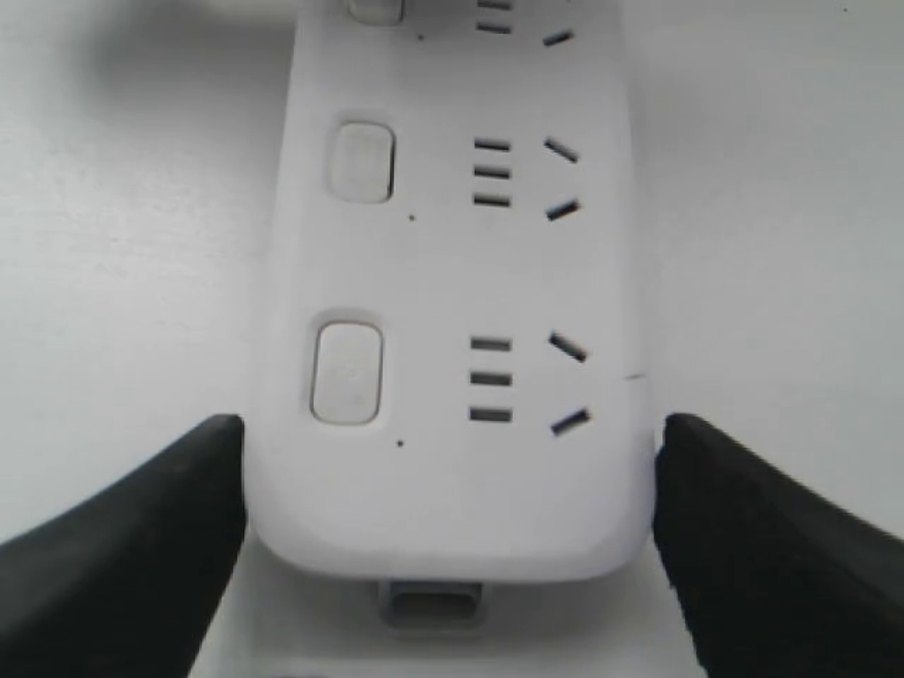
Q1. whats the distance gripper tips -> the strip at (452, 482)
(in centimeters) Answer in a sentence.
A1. It measures 1.0 cm.

